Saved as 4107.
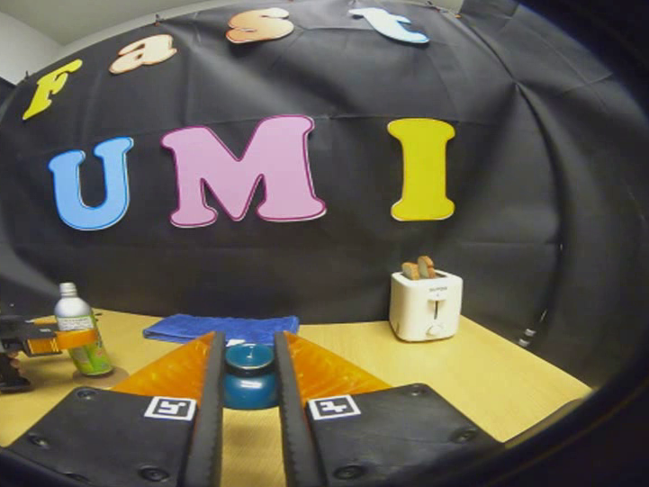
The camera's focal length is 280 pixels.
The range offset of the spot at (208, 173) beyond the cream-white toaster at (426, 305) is 11.7 cm.
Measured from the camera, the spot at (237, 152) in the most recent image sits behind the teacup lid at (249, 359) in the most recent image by 44.6 cm.
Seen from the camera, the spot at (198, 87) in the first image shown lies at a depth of 51.6 cm.
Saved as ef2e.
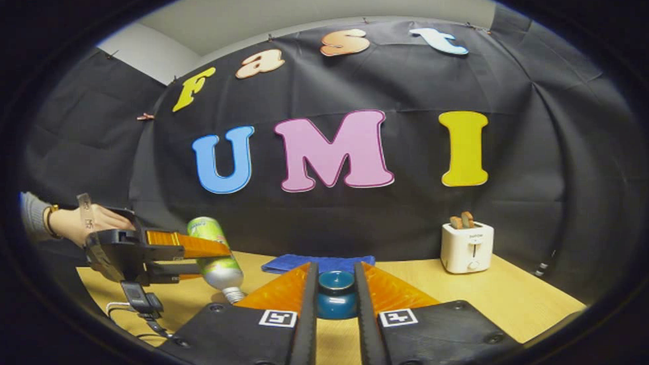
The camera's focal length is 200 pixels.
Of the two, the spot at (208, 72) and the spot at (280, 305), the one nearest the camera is the spot at (280, 305).
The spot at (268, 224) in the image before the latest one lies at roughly 60.4 cm from the camera.
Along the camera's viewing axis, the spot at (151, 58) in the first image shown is 48.0 cm out.
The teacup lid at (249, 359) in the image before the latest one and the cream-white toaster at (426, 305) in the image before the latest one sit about 41.0 cm from each other.
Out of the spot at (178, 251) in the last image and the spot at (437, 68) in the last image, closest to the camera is the spot at (178, 251) in the last image.
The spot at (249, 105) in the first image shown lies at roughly 53.6 cm from the camera.
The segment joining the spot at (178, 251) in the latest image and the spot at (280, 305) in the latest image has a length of 18.7 cm.
